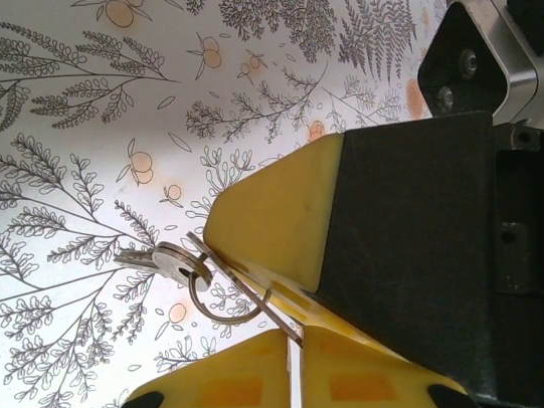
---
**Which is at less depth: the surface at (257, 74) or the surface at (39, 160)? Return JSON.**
{"result": "surface at (39, 160)"}

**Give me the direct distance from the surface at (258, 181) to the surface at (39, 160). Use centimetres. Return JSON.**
{"result_cm": 9.1}

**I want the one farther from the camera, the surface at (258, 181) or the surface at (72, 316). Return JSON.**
{"result": "surface at (72, 316)"}

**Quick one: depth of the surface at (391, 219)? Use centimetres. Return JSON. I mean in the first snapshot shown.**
{"result_cm": 7.7}

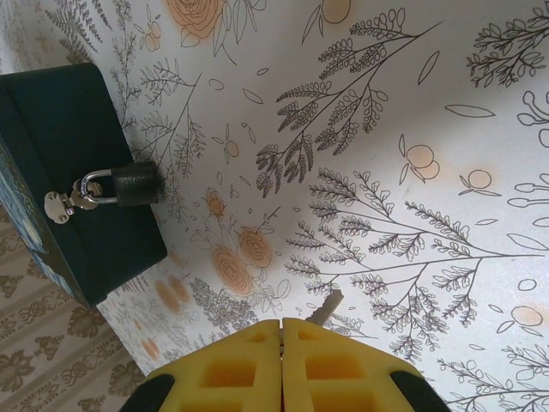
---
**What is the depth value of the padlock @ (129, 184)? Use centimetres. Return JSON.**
{"result_cm": 23.4}

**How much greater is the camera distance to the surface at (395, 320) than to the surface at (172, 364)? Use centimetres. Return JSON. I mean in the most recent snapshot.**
{"result_cm": 9.5}

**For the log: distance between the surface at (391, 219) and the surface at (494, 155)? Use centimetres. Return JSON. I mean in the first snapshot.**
{"result_cm": 2.7}

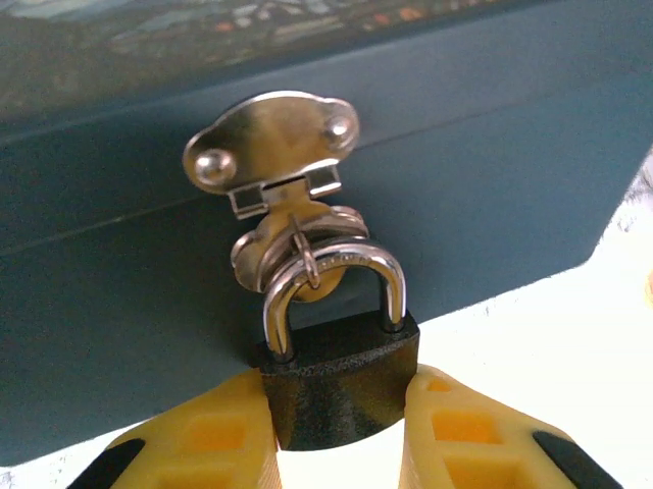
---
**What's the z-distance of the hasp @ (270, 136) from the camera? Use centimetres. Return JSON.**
{"result_cm": 5.0}

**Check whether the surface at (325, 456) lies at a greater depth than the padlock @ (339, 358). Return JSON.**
{"result": true}

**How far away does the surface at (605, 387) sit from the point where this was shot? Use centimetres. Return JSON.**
{"result_cm": 25.7}

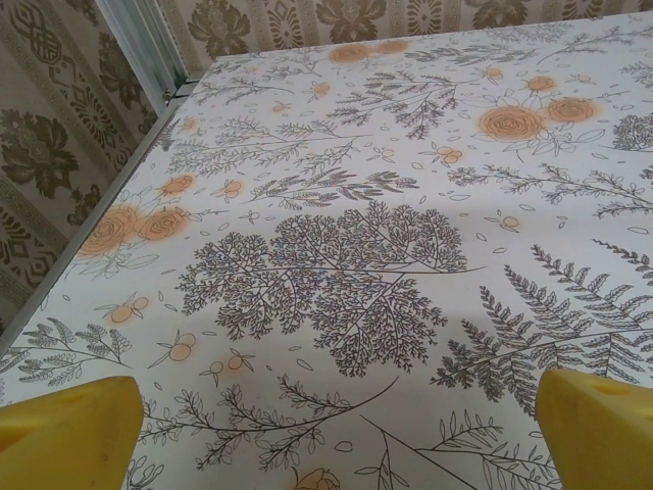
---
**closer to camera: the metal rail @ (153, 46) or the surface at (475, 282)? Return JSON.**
{"result": "surface at (475, 282)"}

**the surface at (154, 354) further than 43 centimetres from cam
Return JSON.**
{"result": false}

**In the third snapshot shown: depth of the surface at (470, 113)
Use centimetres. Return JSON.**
{"result_cm": 6.0}

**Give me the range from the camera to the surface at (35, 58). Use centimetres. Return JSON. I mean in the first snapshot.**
{"result_cm": 13.7}

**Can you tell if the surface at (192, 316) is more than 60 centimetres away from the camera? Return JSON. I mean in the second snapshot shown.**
{"result": false}

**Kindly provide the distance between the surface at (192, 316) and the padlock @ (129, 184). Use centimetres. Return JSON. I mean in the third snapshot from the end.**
{"result_cm": 15.7}

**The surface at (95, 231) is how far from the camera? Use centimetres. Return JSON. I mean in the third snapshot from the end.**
{"result_cm": 24.7}

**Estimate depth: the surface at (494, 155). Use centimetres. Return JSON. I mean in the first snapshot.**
{"result_cm": 8.0}

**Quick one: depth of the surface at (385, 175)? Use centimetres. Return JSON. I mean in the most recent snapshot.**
{"result_cm": 25.5}

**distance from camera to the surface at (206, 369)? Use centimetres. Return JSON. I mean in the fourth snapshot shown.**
{"result_cm": 18.6}

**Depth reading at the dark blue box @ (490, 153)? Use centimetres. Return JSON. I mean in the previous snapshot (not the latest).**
{"result_cm": 6.8}

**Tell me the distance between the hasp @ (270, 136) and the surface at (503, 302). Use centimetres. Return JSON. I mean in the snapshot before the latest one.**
{"result_cm": 21.7}

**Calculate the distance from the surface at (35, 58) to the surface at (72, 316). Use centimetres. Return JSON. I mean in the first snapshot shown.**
{"result_cm": 9.2}

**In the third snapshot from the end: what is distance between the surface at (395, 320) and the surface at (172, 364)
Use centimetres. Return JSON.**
{"result_cm": 12.5}

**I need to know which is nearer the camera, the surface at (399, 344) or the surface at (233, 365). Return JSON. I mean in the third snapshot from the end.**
{"result": "surface at (233, 365)"}

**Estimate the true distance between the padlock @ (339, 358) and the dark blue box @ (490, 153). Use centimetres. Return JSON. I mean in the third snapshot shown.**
{"result_cm": 4.5}

